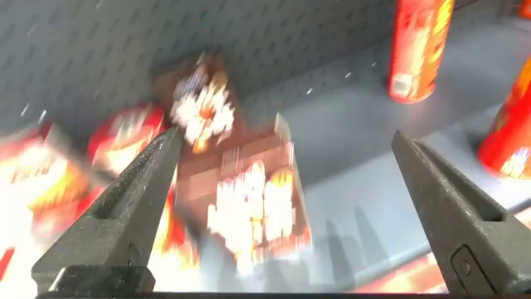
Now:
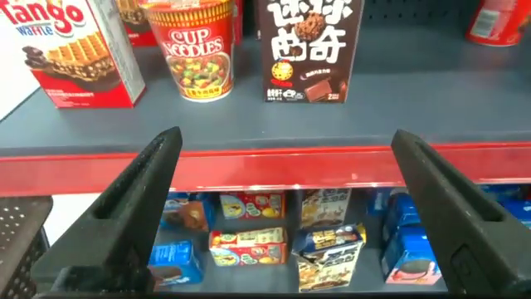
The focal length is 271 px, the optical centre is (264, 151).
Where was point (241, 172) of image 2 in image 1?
out of view
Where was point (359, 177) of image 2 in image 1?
out of view
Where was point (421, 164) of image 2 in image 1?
on the gripper
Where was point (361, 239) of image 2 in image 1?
out of view
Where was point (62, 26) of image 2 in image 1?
out of view
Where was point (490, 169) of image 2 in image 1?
hidden
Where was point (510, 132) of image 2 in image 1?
hidden
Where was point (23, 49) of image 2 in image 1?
out of view
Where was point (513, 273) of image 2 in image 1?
on the gripper
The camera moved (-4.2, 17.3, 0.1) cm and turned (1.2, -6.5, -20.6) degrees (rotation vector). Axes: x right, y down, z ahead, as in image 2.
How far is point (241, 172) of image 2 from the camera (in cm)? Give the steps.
In image 1: out of view, so can't triangulate
Depth by eye ≈ 24.9 cm
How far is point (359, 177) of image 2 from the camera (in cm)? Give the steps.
In image 1: out of view, so can't triangulate
Depth by eye ≈ 24.9 cm
